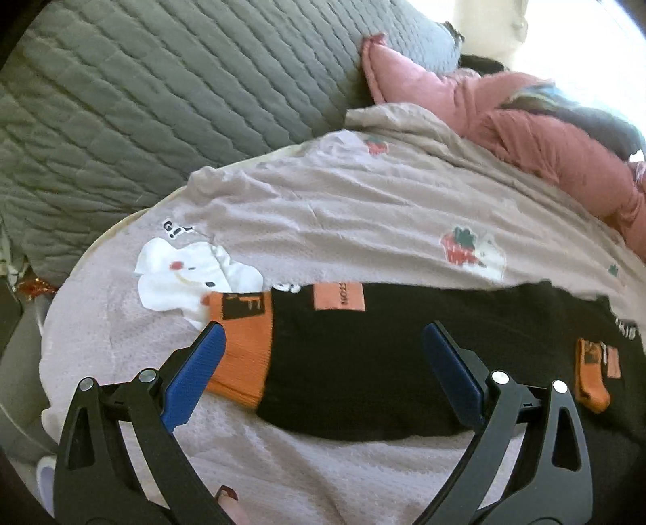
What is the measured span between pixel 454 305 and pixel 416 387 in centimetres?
9.2

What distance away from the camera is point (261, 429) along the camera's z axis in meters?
0.122

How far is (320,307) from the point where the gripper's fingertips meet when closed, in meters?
0.056

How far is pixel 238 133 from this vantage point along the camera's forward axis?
37.2 cm

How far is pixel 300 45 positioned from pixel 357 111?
192 millimetres

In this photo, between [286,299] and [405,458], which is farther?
[286,299]

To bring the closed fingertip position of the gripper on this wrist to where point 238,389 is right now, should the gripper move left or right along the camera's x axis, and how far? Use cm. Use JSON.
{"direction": "left", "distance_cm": 5.2}

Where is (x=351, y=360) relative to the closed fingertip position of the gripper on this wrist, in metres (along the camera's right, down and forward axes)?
(0.020, 0.035, 0.028)

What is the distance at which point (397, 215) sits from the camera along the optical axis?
279mm

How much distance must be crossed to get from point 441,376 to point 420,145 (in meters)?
0.463

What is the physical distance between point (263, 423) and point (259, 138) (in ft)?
1.427

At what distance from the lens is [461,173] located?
15.26 inches

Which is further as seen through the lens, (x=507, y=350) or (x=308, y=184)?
(x=308, y=184)

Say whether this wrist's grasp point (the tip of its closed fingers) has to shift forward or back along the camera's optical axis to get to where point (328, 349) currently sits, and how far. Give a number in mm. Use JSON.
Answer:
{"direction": "forward", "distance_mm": 33}

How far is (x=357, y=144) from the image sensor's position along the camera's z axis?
0.402 meters

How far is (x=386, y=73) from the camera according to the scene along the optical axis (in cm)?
48.4

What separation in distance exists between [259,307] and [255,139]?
34.7 centimetres

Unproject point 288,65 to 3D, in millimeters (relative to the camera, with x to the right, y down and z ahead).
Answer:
(-67, -374, 373)

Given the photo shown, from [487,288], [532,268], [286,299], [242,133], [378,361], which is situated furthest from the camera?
[242,133]

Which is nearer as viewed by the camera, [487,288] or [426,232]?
[487,288]

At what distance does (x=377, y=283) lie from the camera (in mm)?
213

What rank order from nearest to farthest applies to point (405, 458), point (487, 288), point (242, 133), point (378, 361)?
point (405, 458)
point (378, 361)
point (487, 288)
point (242, 133)

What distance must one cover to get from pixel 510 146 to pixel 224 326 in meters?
0.572

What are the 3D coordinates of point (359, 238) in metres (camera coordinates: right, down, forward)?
(0.038, -0.020, 0.251)

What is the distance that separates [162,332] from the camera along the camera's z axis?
148mm

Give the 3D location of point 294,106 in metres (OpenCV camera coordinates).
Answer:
(-0.057, -0.306, 0.433)

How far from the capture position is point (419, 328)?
179mm
